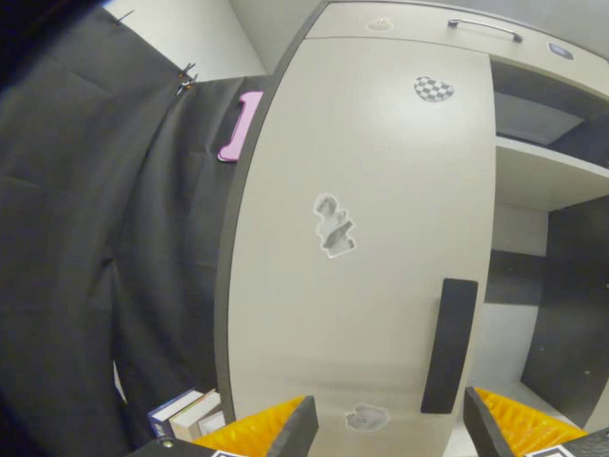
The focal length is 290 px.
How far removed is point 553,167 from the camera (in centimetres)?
25.7

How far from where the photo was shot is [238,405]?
0.280m

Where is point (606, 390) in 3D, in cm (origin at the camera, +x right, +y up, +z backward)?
(39.9, -25.6, -15.8)

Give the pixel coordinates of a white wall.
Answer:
(174, 27)

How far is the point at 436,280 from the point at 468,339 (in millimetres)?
72

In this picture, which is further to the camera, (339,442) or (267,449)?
(339,442)

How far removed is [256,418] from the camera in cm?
11.0

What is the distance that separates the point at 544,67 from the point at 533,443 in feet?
1.585

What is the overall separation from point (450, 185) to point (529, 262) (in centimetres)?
38.9

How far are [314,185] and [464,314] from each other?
0.653 ft

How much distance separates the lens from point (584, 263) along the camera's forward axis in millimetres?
302

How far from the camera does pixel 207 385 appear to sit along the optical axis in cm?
78.4

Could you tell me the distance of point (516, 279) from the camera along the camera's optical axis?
0.453 metres

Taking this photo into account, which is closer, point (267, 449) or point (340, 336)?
point (267, 449)

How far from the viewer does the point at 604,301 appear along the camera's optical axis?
0.232 m

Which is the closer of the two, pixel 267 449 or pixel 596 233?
pixel 267 449

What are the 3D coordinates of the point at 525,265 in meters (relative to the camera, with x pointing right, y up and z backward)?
(0.444, -0.079, -0.450)

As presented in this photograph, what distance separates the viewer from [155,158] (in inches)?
37.06
